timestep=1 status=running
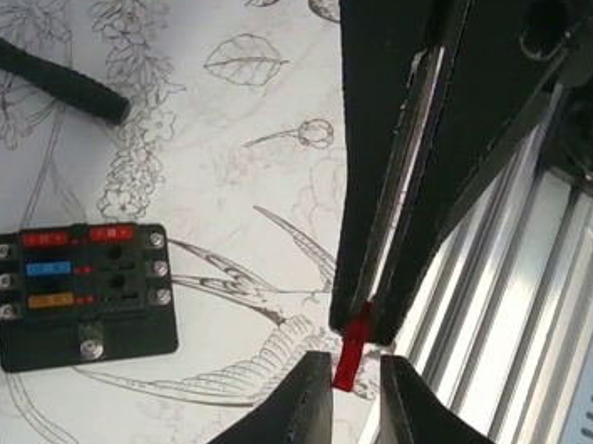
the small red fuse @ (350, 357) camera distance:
145mm
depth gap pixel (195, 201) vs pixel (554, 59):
269mm
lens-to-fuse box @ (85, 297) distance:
330mm
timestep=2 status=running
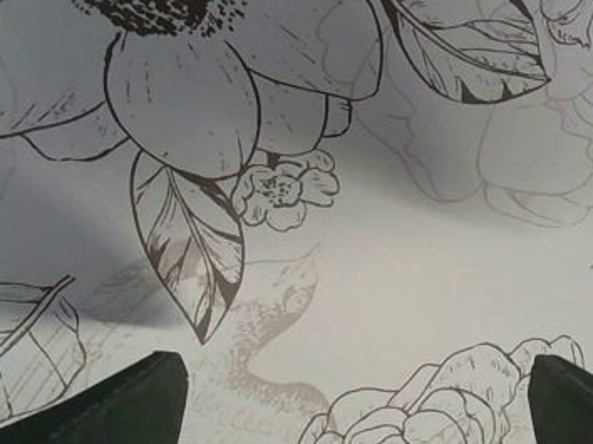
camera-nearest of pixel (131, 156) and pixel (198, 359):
pixel (131, 156)
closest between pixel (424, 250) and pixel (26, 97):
pixel (26, 97)
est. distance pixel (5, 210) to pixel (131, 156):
28mm
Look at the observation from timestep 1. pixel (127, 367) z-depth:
346mm
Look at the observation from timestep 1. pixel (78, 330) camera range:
339mm
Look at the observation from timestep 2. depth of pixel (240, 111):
144mm
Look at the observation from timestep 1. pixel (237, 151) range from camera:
391mm
